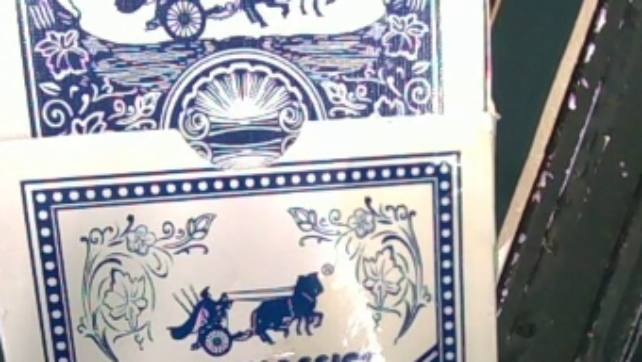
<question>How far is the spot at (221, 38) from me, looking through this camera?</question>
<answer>Somewhere near 10.1 centimeters.</answer>
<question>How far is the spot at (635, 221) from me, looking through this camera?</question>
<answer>Somewhere near 33.6 centimeters.</answer>
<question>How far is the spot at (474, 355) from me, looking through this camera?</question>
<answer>Somewhere near 10.5 centimeters.</answer>
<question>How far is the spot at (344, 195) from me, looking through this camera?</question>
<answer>Somewhere near 10.2 centimeters.</answer>
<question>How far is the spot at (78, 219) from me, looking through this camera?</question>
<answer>Somewhere near 9.8 centimeters.</answer>
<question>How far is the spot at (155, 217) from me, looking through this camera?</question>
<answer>Somewhere near 10.0 centimeters.</answer>
